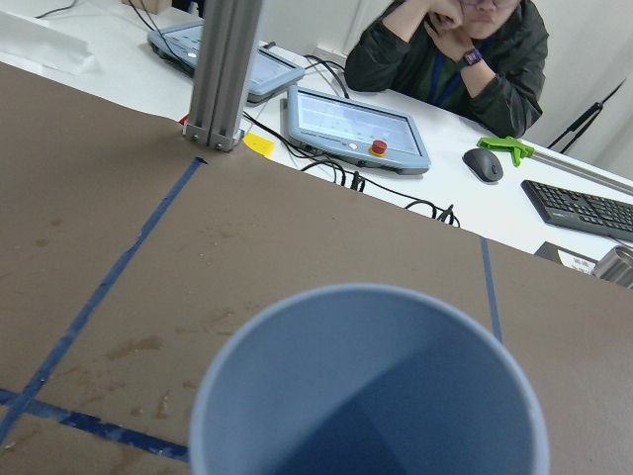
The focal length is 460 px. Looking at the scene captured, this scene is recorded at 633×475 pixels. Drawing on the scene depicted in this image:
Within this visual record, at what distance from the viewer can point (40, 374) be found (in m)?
0.332

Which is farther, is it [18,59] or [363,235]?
[18,59]

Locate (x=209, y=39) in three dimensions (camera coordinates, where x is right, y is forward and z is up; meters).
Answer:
(-0.120, 0.506, 0.218)

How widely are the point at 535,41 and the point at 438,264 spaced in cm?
91.9

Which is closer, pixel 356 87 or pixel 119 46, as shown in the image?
pixel 119 46

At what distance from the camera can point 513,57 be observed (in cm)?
119.0

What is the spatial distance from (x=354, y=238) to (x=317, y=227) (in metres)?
0.047

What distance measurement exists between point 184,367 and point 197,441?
0.801 ft

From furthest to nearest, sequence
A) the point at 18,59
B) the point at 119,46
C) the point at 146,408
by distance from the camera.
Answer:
the point at 119,46 → the point at 18,59 → the point at 146,408

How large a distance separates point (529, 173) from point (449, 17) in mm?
423

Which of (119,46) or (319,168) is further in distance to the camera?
(119,46)

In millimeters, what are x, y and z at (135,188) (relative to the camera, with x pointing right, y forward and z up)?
(-201, 506, 53)

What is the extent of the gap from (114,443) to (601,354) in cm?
53.0

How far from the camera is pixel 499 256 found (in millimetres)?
626

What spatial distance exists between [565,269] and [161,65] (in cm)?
83.1

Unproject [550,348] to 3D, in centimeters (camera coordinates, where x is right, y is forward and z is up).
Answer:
(26.6, 52.2, -12.9)

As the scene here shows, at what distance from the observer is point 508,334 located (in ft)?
1.701

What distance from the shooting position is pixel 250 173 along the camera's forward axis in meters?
0.590

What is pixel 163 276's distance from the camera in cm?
43.1

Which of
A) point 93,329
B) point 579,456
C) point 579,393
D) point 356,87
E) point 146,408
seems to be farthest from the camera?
point 356,87

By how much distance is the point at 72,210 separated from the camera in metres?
0.456

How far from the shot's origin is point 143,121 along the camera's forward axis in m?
0.601

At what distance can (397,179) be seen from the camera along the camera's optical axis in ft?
2.931
